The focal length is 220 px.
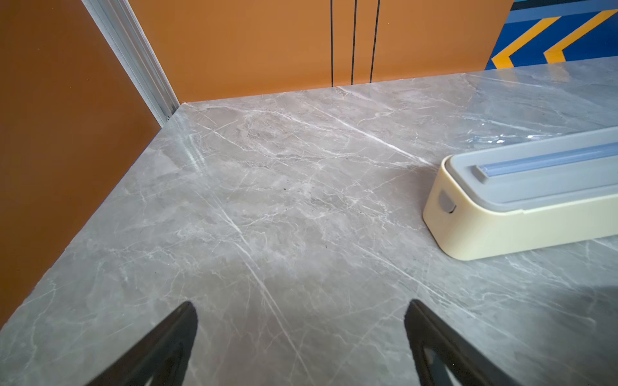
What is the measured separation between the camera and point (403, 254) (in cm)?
17.6

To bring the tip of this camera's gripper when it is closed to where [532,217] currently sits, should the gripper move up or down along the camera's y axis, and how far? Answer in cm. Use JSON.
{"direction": "up", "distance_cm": 3.5}

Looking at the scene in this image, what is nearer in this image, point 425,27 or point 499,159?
point 499,159

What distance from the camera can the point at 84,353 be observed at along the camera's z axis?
155mm

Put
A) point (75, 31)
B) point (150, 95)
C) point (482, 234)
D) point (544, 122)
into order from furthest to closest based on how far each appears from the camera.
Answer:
1. point (150, 95)
2. point (75, 31)
3. point (544, 122)
4. point (482, 234)

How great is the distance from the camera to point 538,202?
0.411 ft

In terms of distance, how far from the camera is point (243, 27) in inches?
14.18

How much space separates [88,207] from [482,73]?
0.62m

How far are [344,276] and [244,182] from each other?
0.492 feet

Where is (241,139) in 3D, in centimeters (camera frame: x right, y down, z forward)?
(-8.8, -6.9, 31.4)

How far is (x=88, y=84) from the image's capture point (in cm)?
30.2

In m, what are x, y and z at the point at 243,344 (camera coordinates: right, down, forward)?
(-0.040, 0.099, 0.148)

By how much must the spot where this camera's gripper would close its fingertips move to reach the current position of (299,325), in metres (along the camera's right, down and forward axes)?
(-0.002, 0.038, 0.056)

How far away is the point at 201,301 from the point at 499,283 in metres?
0.22

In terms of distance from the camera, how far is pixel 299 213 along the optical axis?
0.21m

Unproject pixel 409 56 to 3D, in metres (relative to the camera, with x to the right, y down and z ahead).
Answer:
(0.191, -0.223, 0.386)

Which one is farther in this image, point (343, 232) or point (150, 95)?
point (150, 95)

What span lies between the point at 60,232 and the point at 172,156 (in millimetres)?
142

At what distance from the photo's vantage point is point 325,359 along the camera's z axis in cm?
13.7

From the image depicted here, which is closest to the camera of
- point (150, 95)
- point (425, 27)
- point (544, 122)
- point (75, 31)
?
point (544, 122)

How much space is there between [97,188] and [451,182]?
40.8 centimetres

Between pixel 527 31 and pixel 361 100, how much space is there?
0.30 m

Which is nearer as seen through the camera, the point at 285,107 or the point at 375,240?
the point at 375,240

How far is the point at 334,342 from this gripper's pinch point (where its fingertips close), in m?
0.07

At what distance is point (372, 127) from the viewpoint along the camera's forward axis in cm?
29.6

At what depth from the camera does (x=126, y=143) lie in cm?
35.1

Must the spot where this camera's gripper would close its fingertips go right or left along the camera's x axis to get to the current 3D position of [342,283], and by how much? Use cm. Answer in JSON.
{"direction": "right", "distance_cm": 3.0}
